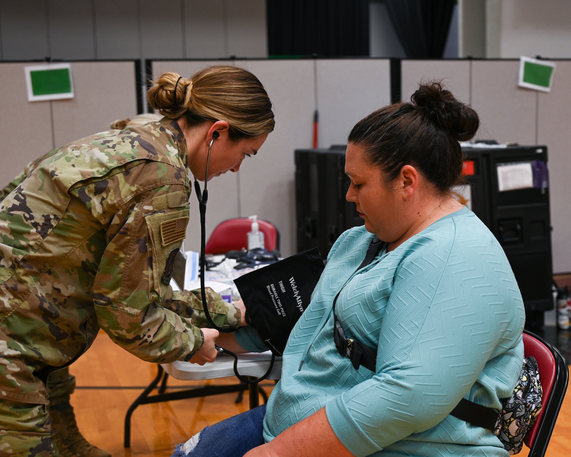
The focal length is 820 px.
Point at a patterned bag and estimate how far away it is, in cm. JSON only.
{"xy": [520, 408], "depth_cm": 126.6}
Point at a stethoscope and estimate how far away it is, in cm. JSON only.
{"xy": [202, 266], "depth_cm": 146.9}
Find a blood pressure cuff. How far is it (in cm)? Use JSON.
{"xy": [279, 296], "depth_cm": 155.1}
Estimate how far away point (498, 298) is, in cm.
118.4
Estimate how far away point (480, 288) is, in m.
1.18
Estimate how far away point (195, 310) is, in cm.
159.4
